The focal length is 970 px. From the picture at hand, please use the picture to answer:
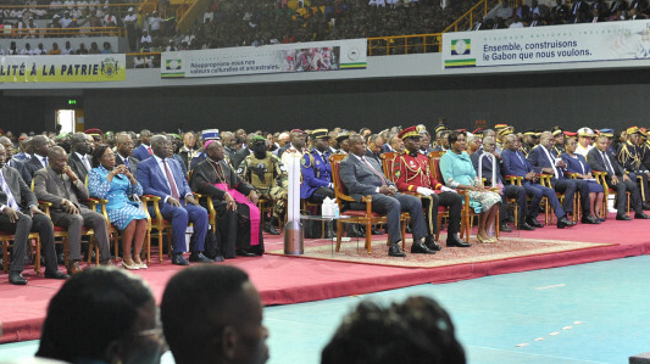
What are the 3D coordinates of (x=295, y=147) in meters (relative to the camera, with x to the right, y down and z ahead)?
(-0.41, -0.47, 13.42)

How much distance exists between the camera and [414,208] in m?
10.1

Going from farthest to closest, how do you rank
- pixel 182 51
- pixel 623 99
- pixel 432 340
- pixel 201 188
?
pixel 182 51, pixel 623 99, pixel 201 188, pixel 432 340

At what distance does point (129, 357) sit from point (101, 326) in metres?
0.10

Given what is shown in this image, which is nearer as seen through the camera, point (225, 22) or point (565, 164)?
point (565, 164)

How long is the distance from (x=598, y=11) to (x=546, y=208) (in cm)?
893

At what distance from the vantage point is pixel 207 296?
74.4 inches

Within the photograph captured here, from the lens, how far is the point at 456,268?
9.11 metres

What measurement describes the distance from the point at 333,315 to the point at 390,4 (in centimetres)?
1987

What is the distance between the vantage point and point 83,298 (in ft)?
6.01

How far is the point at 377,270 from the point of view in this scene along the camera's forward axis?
349 inches

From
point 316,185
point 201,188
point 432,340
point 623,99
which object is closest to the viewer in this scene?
point 432,340

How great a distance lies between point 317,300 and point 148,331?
609 centimetres

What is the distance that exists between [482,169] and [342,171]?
2819 millimetres

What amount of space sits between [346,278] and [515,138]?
224 inches

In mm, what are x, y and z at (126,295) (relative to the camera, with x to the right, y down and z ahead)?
(-385, 220, 1882)

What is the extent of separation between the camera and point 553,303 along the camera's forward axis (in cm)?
773

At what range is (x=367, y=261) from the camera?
9.44 m

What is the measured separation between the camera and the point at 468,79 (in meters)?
24.8

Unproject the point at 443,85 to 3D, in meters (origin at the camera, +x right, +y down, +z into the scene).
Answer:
(3.12, -2.54, 25.36)

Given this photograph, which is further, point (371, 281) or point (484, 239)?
point (484, 239)

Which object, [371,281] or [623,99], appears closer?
[371,281]

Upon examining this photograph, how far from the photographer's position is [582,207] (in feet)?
45.7
